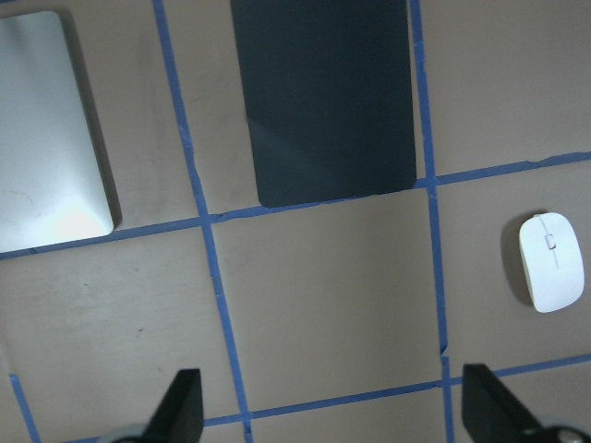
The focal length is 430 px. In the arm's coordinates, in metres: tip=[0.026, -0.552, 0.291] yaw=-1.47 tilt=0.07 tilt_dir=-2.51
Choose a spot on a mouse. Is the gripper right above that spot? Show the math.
Mouse: pixel (548, 244)
Spot straight below the gripper: (299, 229)
Offset right in the image ≈ 0.258 m
Offset up in the image ≈ -0.020 m
Image right, in the arm's axes = (cos(yaw), sin(yaw)) = (cos(-1.47), sin(-1.47)) = (0.101, -0.995)
Image up, in the arm's axes = (-sin(yaw), cos(yaw)) = (0.995, 0.101)
Move = offset right × image right + offset up × image up = 0.258 × (0.101, -0.995) + (-0.020) × (0.995, 0.101) = (0.006, -0.259) m
Goal = tip + move = (0.026, -0.552) + (0.006, -0.259) = (0.032, -0.811) m
Length of the move = √(0.006² + (-0.259)²) = 0.259 m
Lined up (within 0.02 m)? 0.259 ≥ 0.02, so no
